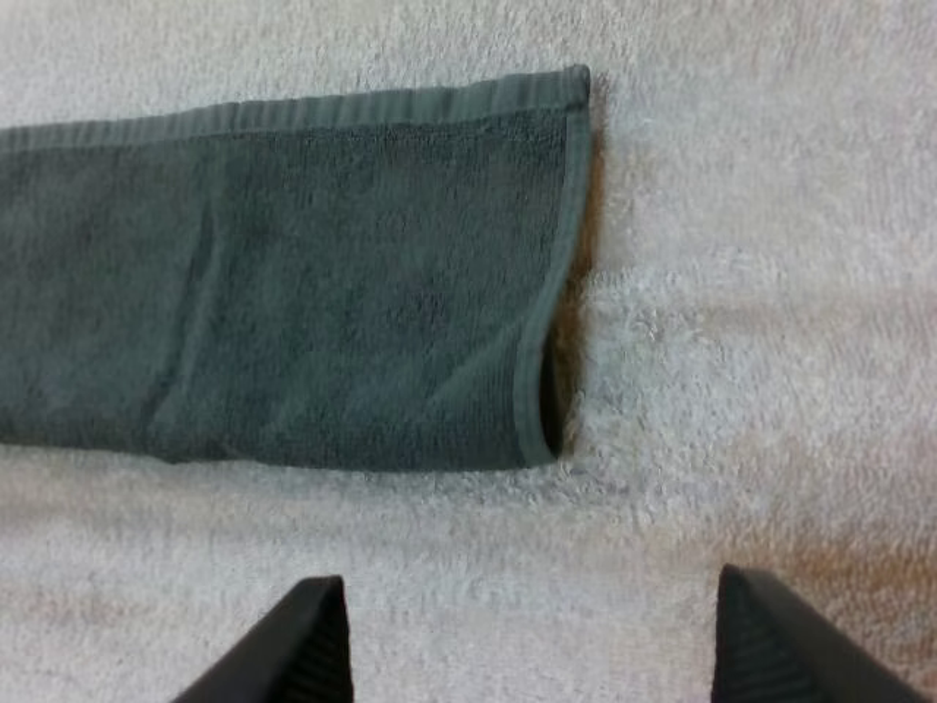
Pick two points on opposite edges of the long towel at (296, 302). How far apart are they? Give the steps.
Actual size ≈ 13.9 cm
Edges: (296, 100), (296, 465)
Size in pixels = 465 − 100 = 365 px
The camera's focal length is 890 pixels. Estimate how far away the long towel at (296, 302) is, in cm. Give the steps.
Distance from the camera = focal length × actual size ÷ size in pixels = 890 × 13.9 ÷ 365 = 33.9 cm
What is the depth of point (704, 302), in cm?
28.3
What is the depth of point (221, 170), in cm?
34.3
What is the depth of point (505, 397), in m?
0.275
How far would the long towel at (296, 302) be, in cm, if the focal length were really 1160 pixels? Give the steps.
Distance from the camera = focal length × actual size ÷ size in pixels = 1160 × 13.9 ÷ 365 = 44.2 cm
